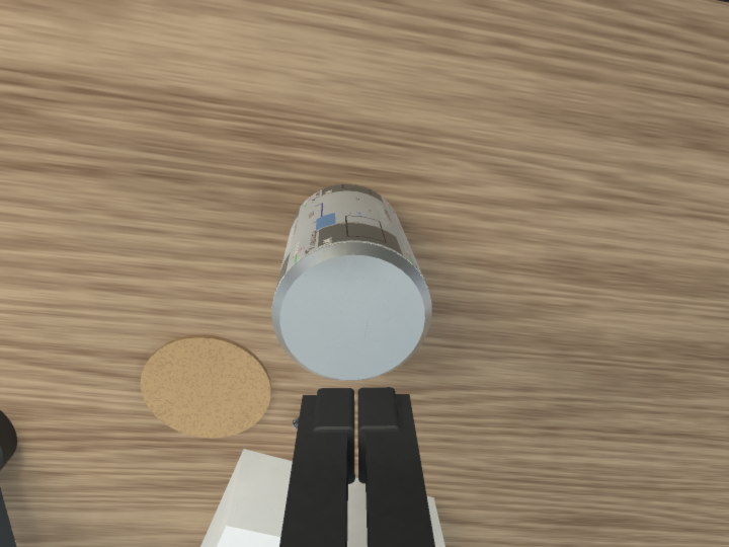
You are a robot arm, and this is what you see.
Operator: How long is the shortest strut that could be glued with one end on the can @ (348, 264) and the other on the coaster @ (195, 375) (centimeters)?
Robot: 7.9
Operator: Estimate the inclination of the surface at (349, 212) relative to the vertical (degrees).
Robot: 0
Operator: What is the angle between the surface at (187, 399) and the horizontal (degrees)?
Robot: 0
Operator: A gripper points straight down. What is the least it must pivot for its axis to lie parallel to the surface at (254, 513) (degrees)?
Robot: 0
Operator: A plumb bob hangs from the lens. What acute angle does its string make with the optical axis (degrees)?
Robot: 26
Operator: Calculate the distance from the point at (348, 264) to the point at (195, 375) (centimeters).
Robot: 20.7
